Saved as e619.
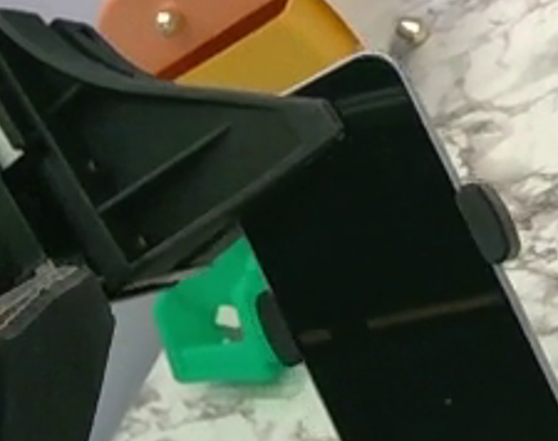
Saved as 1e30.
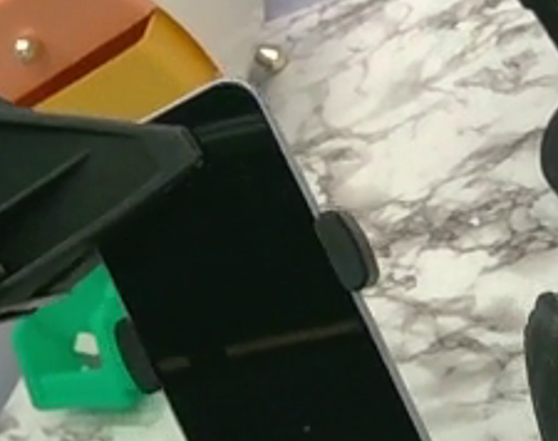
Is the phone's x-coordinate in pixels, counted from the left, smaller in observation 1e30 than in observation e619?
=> yes
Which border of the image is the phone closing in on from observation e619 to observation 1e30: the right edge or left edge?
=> left edge
